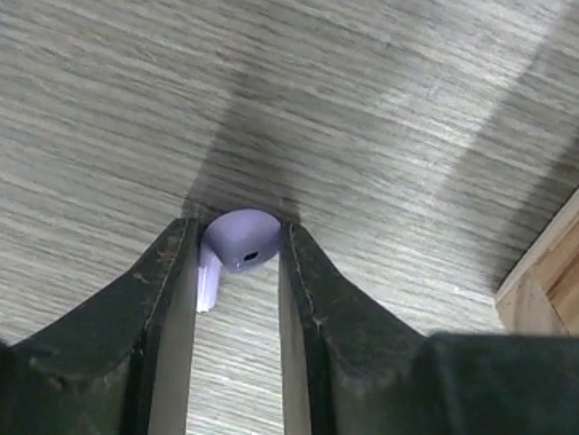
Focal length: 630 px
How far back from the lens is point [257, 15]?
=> Maybe 11.8 centimetres.
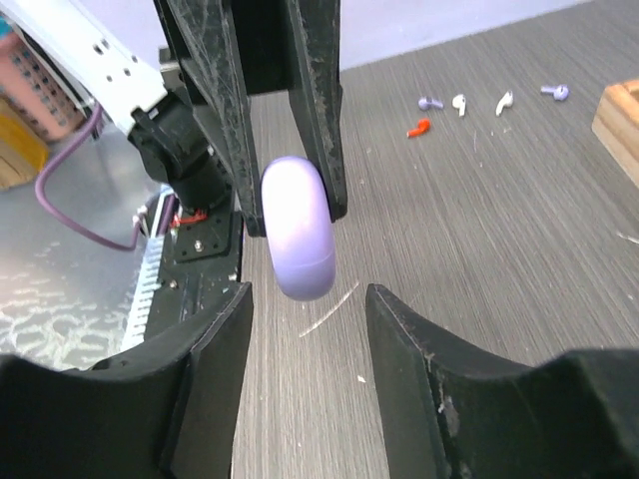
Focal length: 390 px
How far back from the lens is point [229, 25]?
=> Maybe 11.6 centimetres.
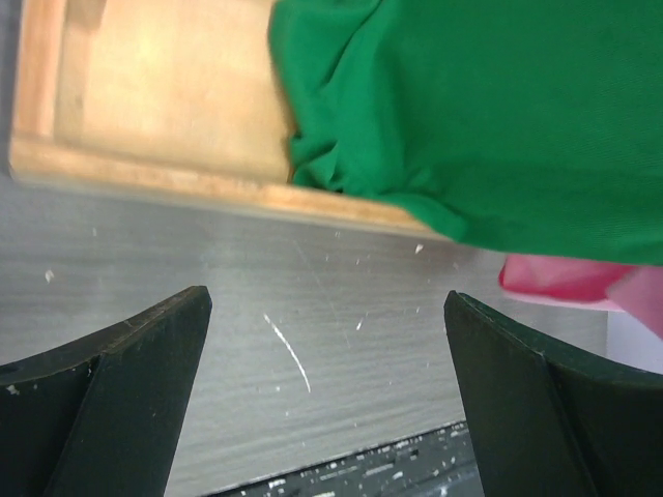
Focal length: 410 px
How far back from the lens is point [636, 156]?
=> Maybe 20.8 centimetres.
